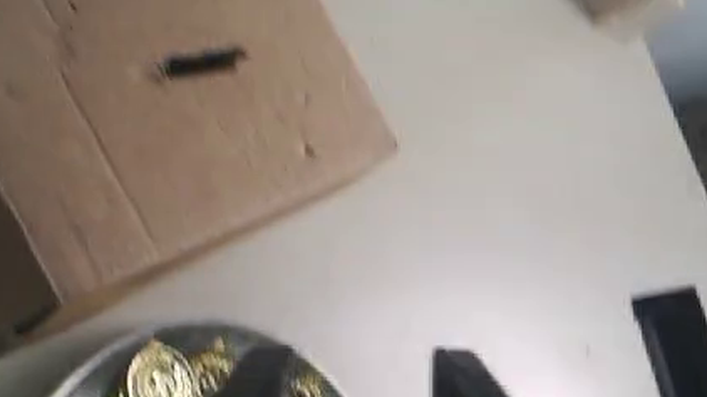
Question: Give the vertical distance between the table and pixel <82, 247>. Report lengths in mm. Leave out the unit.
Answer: 107

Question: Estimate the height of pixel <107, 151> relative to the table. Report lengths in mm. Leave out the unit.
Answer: 107

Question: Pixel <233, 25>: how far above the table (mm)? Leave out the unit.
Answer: 107

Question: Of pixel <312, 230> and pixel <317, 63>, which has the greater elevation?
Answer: pixel <317, 63>

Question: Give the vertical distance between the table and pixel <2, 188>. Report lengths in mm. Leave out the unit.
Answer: 108

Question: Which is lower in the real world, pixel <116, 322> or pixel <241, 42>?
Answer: pixel <116, 322>

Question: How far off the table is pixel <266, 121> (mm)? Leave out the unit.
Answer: 106

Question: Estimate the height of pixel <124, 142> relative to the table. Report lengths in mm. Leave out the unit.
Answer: 107

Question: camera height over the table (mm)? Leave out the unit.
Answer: 316

